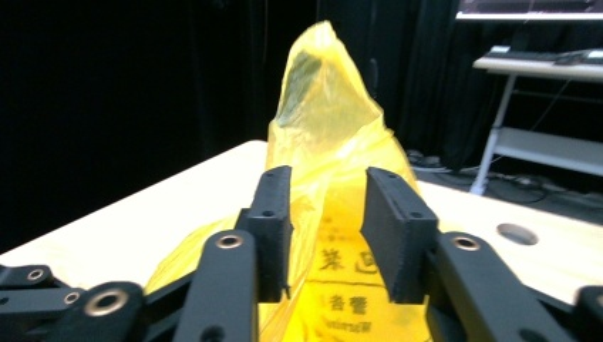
The camera sees the bag at pixel (342, 235) at a depth of 16 cm.
From the look of it, the spot at pixel (552, 32) is 151 cm from the camera.
The distance of the spot at pixel (507, 114) from the bag at pixel (342, 235) is about 187 cm.
